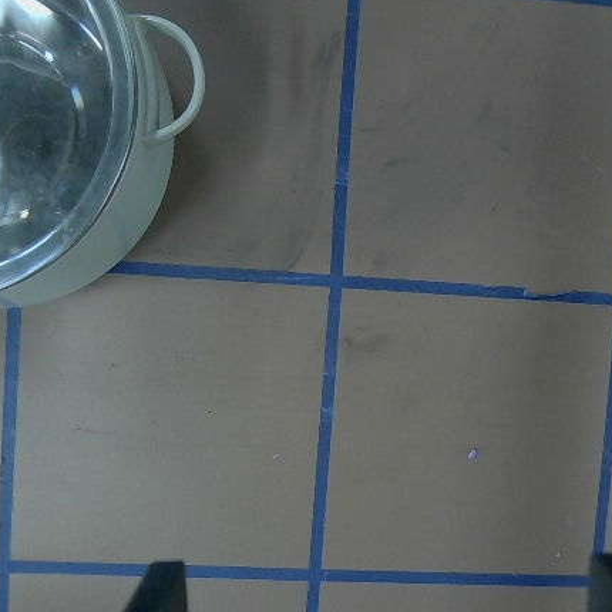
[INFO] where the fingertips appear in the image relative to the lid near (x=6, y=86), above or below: Below.
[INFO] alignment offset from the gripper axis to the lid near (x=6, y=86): Left 21.6 cm; up 18.5 cm.
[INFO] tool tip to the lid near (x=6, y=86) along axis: 26.7 cm.
